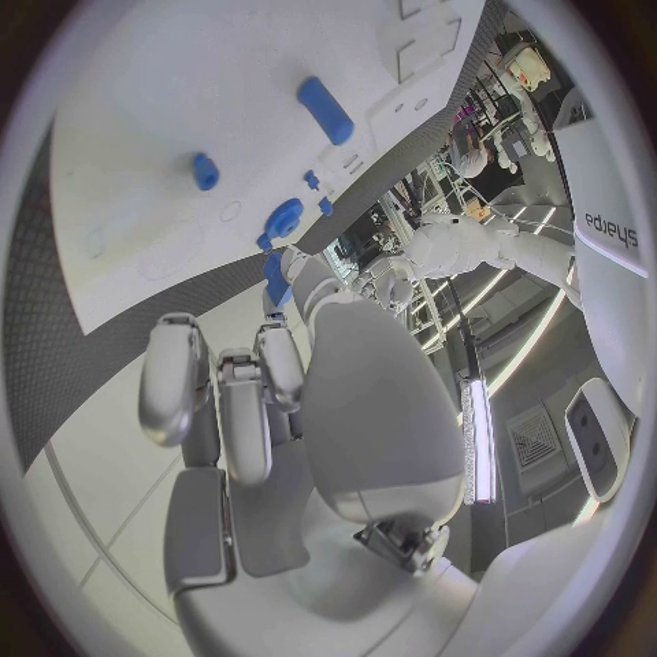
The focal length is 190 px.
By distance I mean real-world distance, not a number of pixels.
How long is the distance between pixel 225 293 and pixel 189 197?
0.933 ft

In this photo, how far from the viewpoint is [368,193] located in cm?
47.5

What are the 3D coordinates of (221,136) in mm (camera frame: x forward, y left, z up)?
(76, 59, 91)

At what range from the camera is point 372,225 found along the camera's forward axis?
70.55 inches

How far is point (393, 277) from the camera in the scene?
0.31 meters

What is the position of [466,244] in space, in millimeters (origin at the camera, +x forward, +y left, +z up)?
(295, -292, 138)

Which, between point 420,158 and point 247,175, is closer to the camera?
point 247,175

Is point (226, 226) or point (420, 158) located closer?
point (226, 226)

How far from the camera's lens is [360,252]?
6.614 feet

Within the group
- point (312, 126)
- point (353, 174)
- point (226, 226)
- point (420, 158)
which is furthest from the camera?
point (420, 158)

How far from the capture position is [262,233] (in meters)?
0.25

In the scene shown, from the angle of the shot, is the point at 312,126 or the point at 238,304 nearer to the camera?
the point at 312,126

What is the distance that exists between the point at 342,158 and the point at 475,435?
2.467ft

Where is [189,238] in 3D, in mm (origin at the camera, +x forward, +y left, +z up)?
(137, 121, 66)

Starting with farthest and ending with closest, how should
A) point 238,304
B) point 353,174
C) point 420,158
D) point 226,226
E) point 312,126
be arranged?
point 238,304 > point 420,158 > point 353,174 > point 226,226 > point 312,126

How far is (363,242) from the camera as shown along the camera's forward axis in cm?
194.9

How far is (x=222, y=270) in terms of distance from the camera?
0.26 meters

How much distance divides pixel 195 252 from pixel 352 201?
0.42 metres

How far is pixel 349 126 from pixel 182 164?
0.321 feet

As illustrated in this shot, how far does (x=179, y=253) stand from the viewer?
14.1 cm

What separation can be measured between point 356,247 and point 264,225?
1.95 m

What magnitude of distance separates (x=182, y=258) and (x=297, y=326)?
121.9 centimetres

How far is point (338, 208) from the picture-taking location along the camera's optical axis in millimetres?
424
